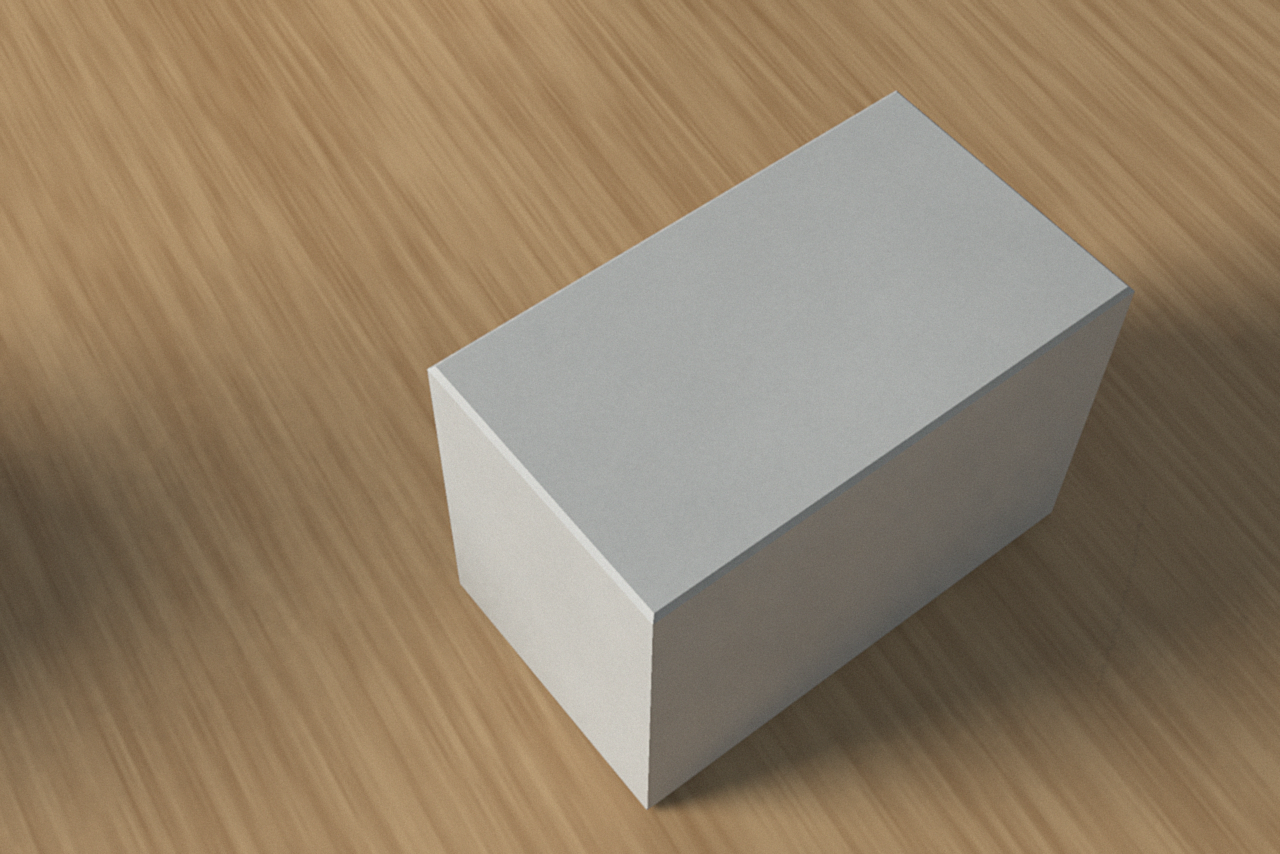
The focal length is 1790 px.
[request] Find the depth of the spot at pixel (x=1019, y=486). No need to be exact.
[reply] ~27 cm
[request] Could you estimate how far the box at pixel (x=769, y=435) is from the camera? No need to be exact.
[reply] ~22 cm
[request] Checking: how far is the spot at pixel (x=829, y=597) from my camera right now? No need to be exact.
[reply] ~24 cm
